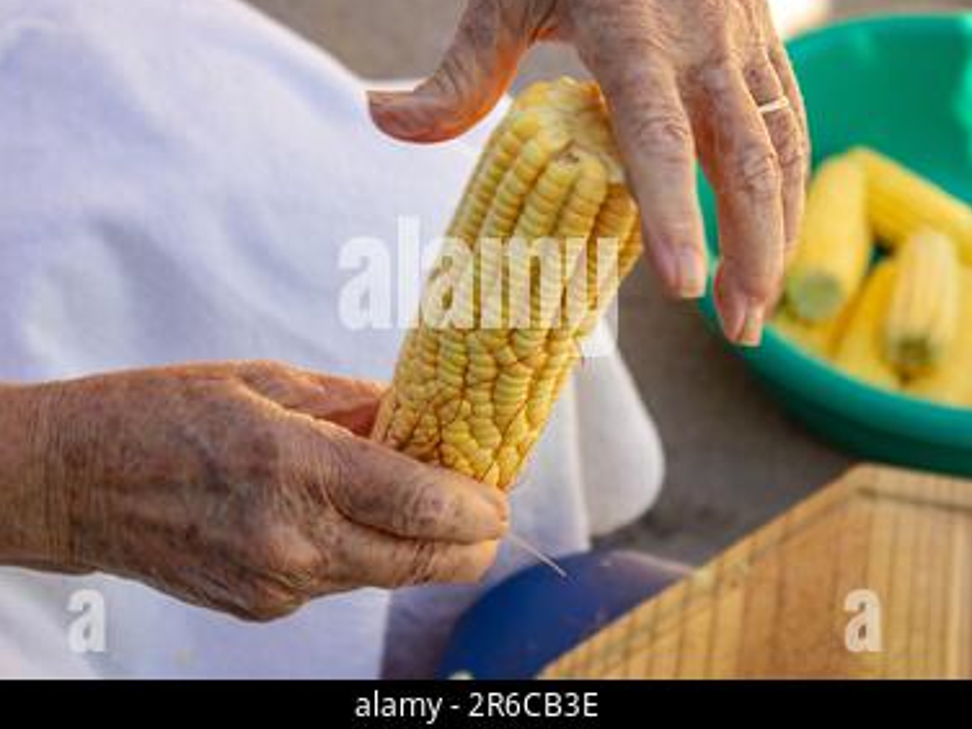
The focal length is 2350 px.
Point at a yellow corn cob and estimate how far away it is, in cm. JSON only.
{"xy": [531, 324], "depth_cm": 72.2}
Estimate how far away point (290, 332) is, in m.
0.940
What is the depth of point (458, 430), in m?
0.763
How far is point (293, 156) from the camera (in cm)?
95.4
